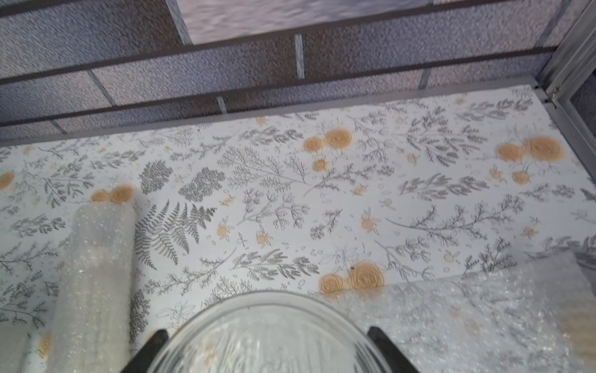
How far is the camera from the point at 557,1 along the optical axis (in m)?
0.418

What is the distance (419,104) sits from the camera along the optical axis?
463 mm

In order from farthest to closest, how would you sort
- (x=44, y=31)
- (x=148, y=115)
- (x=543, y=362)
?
(x=148, y=115) → (x=44, y=31) → (x=543, y=362)

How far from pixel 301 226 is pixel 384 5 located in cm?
30.8

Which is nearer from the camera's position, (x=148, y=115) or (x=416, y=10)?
(x=416, y=10)

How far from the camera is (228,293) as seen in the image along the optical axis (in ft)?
1.074

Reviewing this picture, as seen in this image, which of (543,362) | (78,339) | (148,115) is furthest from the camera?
(148,115)

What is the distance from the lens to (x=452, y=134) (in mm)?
428

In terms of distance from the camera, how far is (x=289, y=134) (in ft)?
1.482

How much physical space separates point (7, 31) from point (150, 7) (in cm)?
23.9

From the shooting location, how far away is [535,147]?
408 mm

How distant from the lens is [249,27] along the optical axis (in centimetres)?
40.5

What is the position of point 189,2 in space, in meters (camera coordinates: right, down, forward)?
(-0.155, -0.243, 0.371)

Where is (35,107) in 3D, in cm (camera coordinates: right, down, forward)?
(-52.0, -14.6, 47.9)

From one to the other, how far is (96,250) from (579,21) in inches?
28.10

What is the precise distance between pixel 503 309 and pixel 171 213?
416 millimetres

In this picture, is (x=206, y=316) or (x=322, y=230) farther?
(x=322, y=230)

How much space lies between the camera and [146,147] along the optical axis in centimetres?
46.0

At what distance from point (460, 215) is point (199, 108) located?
0.454 metres

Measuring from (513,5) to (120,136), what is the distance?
25.54 inches

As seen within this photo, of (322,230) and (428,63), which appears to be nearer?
(322,230)

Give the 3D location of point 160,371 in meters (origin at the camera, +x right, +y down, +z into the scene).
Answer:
(-0.042, 0.052, 0.077)

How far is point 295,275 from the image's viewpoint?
1.099 ft
